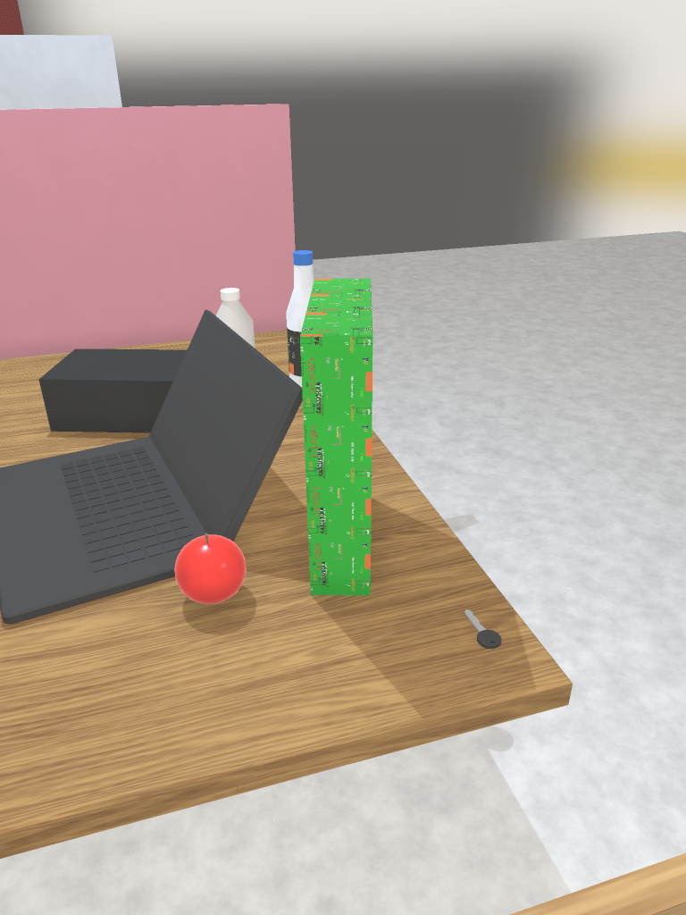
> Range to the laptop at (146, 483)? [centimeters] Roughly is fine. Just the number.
88
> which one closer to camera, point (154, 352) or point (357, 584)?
point (357, 584)
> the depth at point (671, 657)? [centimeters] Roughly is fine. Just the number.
159
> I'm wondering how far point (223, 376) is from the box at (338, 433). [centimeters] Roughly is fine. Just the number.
29
